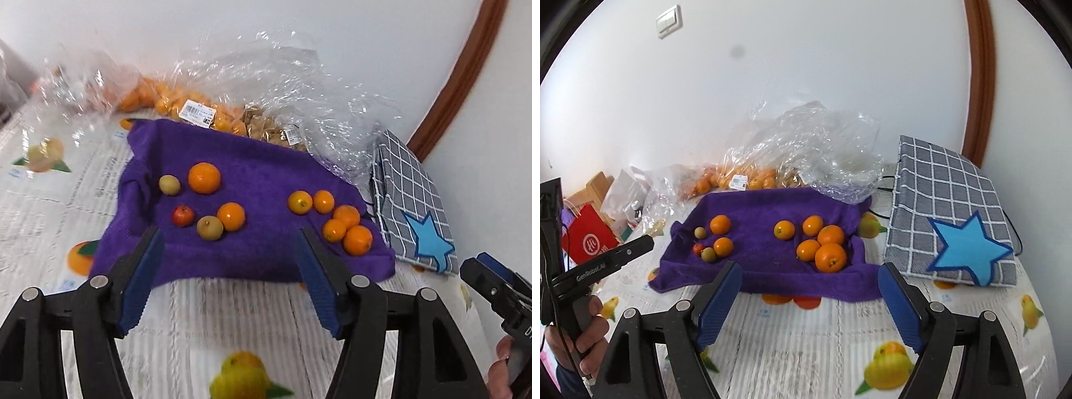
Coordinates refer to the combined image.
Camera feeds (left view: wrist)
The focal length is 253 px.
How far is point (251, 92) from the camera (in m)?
0.459
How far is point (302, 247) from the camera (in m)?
0.097
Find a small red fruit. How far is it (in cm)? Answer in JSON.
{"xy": [184, 215], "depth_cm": 26.0}
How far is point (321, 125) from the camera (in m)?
0.442
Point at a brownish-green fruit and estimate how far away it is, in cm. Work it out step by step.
Pixel: (209, 228)
Opposite edges: (196, 228), (223, 228)
Span in the image = 223 - 196 = 27 px
Actual span: about 2.8 cm
Distance = focal length * actual span / span in the image = 253 * 2.8 / 27 = 26.2 cm
